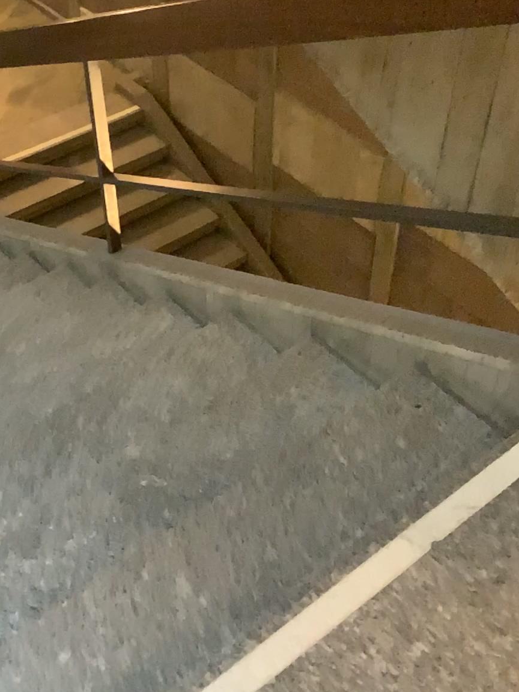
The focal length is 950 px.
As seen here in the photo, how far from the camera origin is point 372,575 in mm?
1527

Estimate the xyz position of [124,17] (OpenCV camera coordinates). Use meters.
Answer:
(-0.34, -0.84, 2.39)

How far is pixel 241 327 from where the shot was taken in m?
2.62

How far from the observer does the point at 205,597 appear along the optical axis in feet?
5.50

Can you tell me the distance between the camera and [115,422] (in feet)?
7.63

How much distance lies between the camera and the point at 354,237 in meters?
2.40

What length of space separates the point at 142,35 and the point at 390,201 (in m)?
0.75

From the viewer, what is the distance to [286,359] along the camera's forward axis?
94.5 inches

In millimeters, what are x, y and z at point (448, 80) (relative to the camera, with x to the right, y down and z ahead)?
(379, -533, 1893)

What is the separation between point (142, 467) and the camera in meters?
2.10

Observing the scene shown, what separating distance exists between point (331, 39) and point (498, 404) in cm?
81

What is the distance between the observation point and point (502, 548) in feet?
5.17

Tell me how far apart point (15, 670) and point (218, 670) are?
1.24 ft

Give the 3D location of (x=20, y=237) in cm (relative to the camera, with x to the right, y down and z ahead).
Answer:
(-98, -44, 390)

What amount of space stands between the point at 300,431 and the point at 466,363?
0.38 m

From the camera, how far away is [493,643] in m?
1.46

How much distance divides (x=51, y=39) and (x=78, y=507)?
1.39 m
